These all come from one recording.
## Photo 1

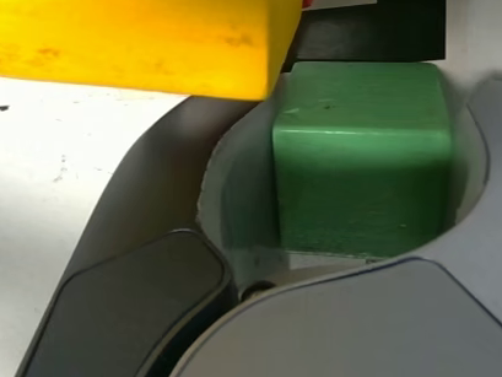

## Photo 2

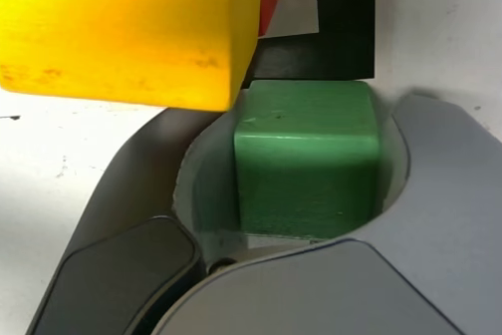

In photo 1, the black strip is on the right.
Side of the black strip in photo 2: right.
